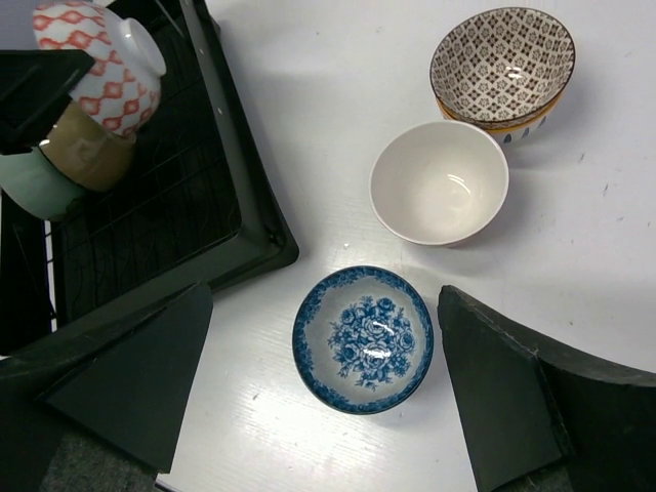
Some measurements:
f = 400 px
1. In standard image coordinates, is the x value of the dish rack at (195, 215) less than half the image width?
yes
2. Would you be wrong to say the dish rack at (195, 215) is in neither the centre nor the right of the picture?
no
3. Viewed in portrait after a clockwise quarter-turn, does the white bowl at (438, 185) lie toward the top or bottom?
bottom
